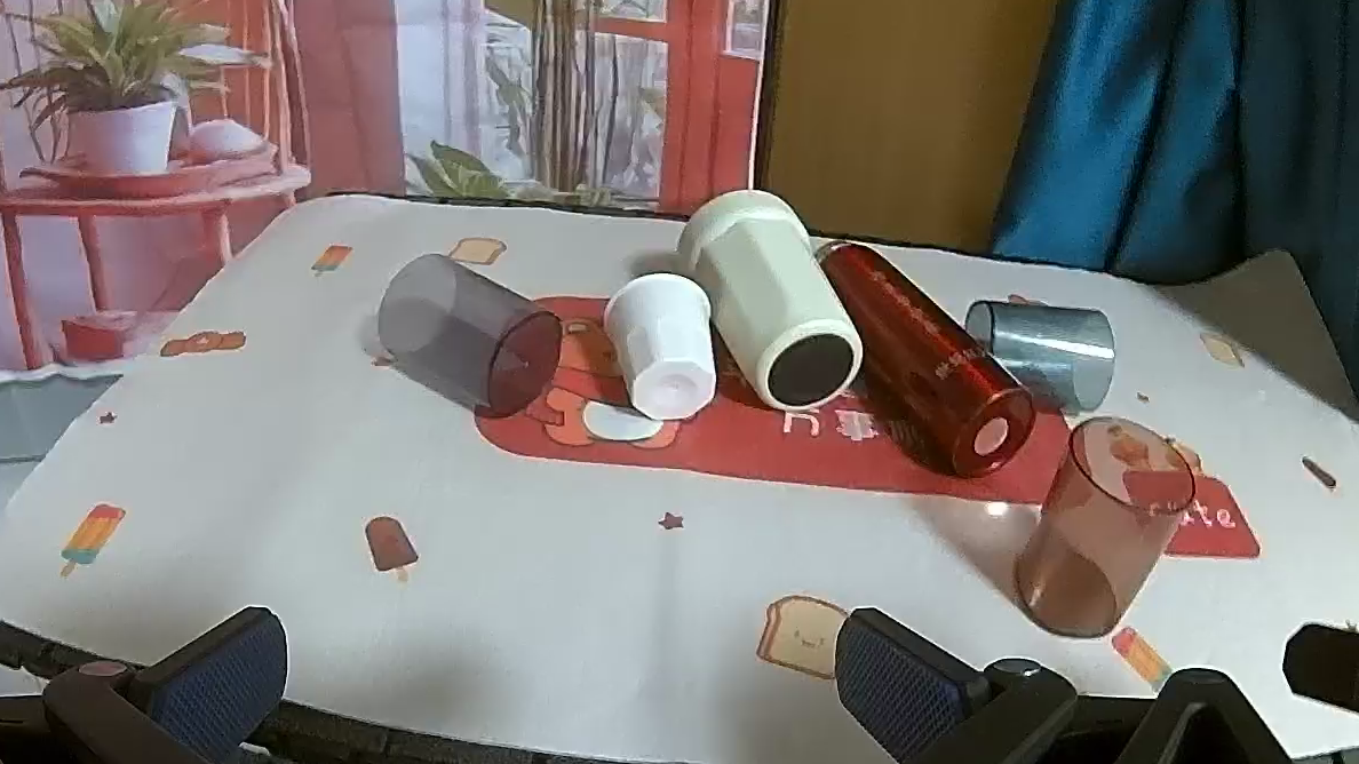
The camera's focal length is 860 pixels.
In the camera's image, would moving the small white cup located at (x=658, y=323) straight to the left head it toward the brown translucent cup located at (x=1121, y=493)?
No.
For someone standing behind the camera and looking the same way, is the brown translucent cup located at (x=1121, y=493) to their right or left?
Right.
If the camera faces along -z, as in OpenGL, which would have the larger z coordinate, the small white cup located at (x=658, y=323) or the brown translucent cup located at (x=1121, y=493)?
The brown translucent cup.
If a radar at the camera scanned the scene, which of the brown translucent cup located at (x=1121, y=493) or the small white cup located at (x=658, y=323) would give the shorter echo delay?
The brown translucent cup.
